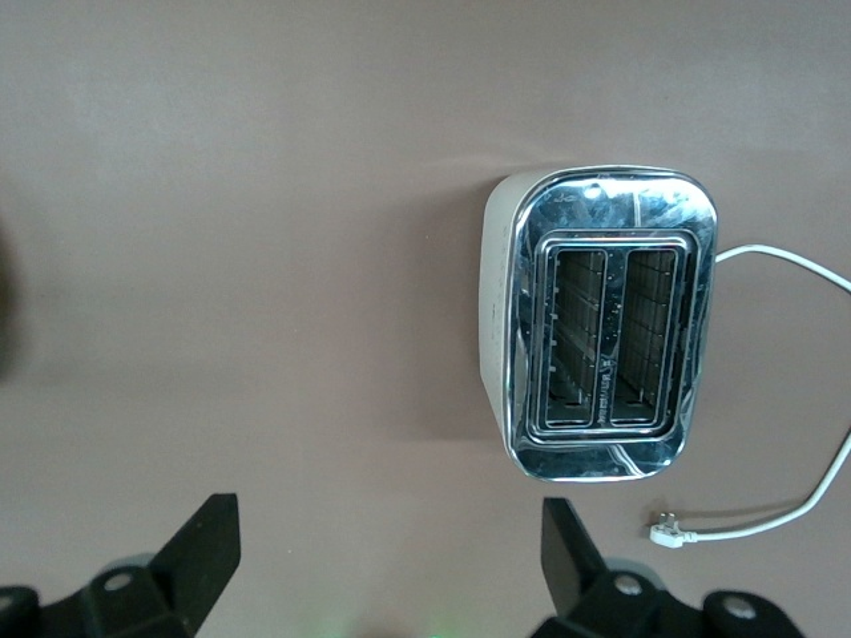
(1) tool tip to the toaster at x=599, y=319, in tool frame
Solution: 139 mm right, 35 mm up and 223 mm forward in the hand's frame.
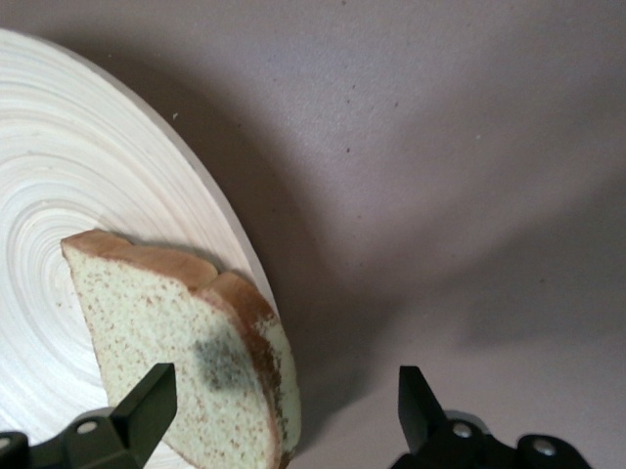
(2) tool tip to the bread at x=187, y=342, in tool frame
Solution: 41 mm left, 18 mm up and 8 mm back in the hand's frame.
